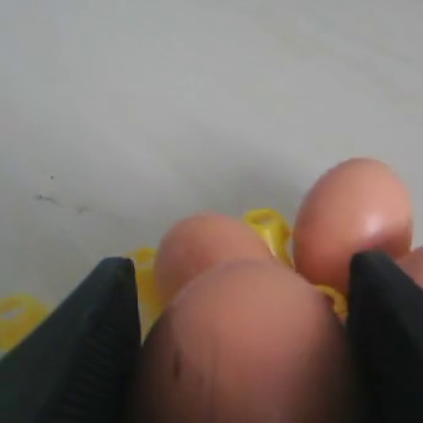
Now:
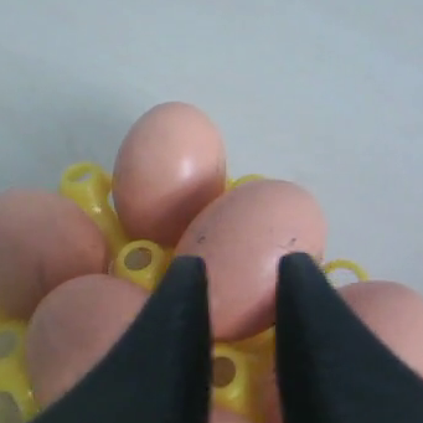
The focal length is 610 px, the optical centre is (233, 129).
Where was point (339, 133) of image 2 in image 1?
out of view
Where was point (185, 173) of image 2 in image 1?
[373, 226]
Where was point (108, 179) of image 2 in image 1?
[288, 226]
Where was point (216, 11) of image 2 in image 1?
[388, 100]
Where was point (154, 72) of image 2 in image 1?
[323, 148]
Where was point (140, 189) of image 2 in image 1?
[326, 235]
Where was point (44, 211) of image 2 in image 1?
[237, 237]
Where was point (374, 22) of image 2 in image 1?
out of view
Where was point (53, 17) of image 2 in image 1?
[231, 91]
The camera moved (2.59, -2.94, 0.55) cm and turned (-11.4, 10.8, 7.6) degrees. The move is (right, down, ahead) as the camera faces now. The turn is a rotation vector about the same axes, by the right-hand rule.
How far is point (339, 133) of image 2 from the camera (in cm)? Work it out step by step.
In image 1: out of view, so can't triangulate
Estimated depth ≈ 30.1 cm
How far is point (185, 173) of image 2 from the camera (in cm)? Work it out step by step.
In image 1: (373, 226)
Lens distortion: small
Corrected for the turn = (373, 226) rotated by (11.4, -10.8, -7.6) degrees = (258, 92)
Shift in y = 92 - 173 = -81 px
Pixels from centre = 92 - 129 = -37 px
Depth = (focal length × move down - pixels from centre × move ahead) / shift = (610 × (-2.94) - (-37) × 0.55) / (-81) = (-1793.4 - (-20.35)) / (-81) = -1773.05 / (-81) = 21.9 cm
